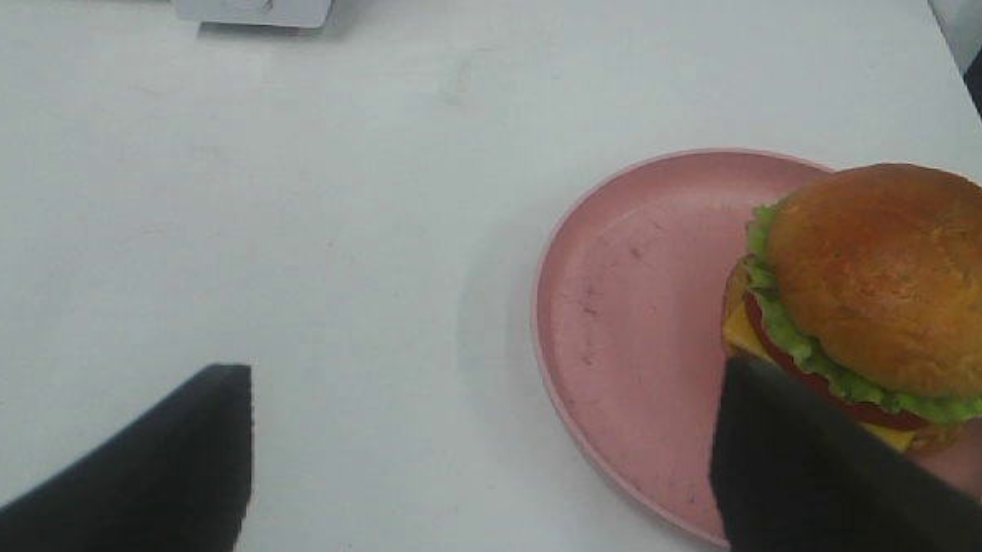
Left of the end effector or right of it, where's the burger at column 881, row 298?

right

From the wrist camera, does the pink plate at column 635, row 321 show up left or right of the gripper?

right

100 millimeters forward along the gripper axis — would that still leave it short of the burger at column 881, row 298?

yes

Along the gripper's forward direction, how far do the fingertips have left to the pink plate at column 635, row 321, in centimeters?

24.8 centimeters

